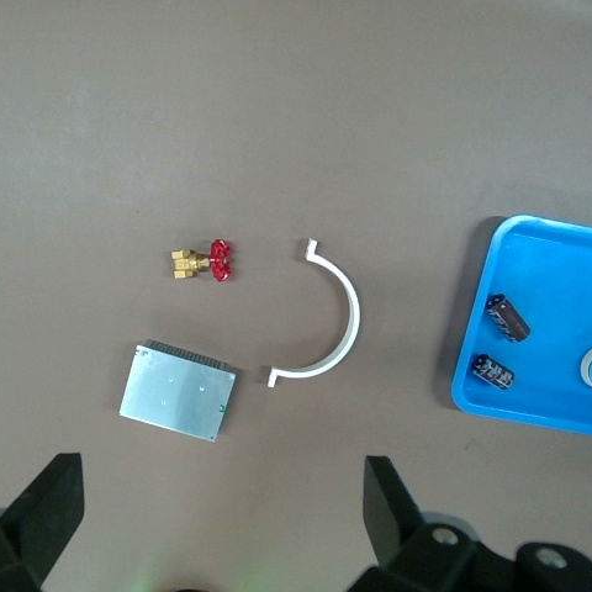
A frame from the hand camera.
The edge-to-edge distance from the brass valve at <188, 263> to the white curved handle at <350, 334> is 9 cm.
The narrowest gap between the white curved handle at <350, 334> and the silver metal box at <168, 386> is 4 cm.
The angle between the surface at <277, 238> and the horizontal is 0 degrees.
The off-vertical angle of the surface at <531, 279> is 90 degrees.
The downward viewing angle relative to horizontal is 79 degrees.
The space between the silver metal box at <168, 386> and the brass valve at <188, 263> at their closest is 9 cm.
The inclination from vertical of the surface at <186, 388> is 89 degrees.
